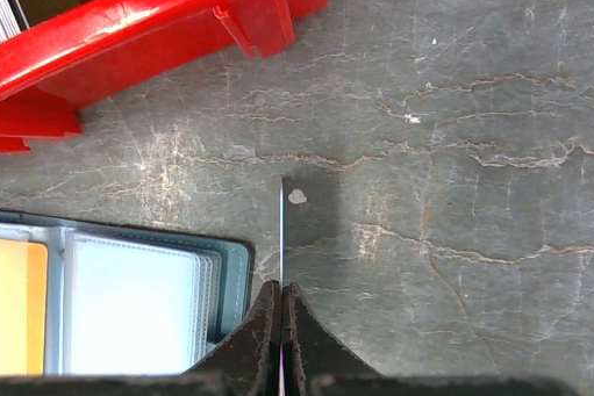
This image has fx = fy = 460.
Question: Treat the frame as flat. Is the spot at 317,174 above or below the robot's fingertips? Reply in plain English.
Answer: The spot at 317,174 appears above the robot's fingertips in the frame.

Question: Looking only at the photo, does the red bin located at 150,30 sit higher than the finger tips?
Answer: Yes.

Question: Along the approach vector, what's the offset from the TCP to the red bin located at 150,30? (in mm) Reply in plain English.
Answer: For the fingertips to be even with the red bin located at 150,30, the arm must advance 26 mm.

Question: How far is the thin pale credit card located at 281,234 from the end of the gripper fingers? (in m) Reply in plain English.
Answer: The thin pale credit card located at 281,234 is located 0.048 m from the end effector's fingertips.

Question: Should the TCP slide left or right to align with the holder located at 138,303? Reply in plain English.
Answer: To center on the holder located at 138,303, the arm must translate left.

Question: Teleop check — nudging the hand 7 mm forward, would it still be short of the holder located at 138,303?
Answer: yes

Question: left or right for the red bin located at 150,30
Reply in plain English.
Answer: To bring the tool in line with the red bin located at 150,30, nudge it left.

